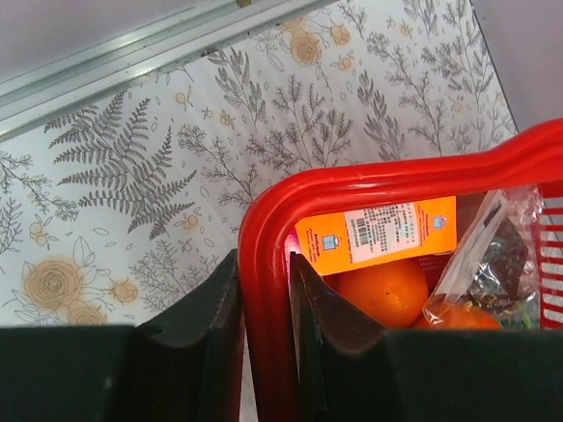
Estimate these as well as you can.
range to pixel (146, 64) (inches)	13.0
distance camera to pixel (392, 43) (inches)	14.9
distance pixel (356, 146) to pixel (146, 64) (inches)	8.1
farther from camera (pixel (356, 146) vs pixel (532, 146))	pixel (356, 146)
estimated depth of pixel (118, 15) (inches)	12.2
